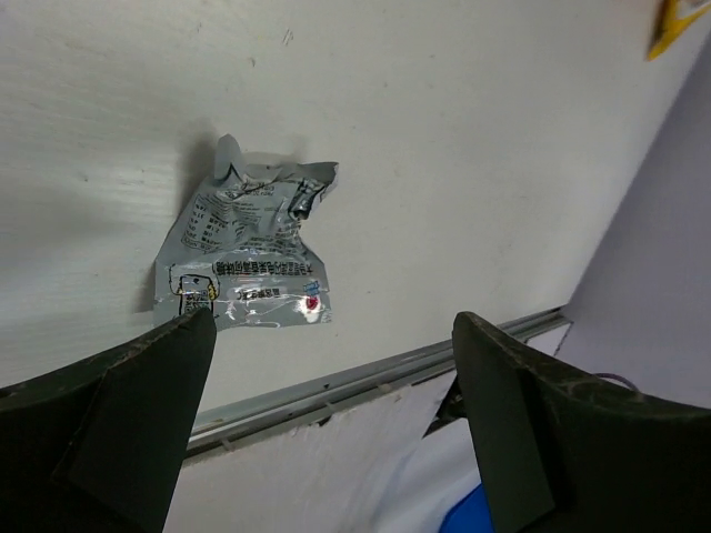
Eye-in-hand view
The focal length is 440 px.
Operator: How distant is point (487, 219) from point (202, 28)? I need it in m. A rough figure will do.
Robot: 0.29
Operator: Guess how far point (214, 415) is from the lens. I need it in m. A rough figure will do.
Robot: 0.26
Operator: Please verify whether the lens is less than 0.3 meters from point (202, 28). (yes/no)
Robot: Yes
Operator: Please tell me the depth of point (416, 332) as seen from the camera. I need it in m. A rough figure will do.
Robot: 0.39
Operator: For the log: distance between point (393, 340) and point (416, 332)? I need it in m. A rough figure will do.
Robot: 0.03
Operator: How far is point (487, 219) from where the picture was taken? I need it in m. A rough figure will do.
Robot: 0.38
Operator: Let me know the depth of point (577, 109). I need it in m. A rough figure will do.
Robot: 0.40
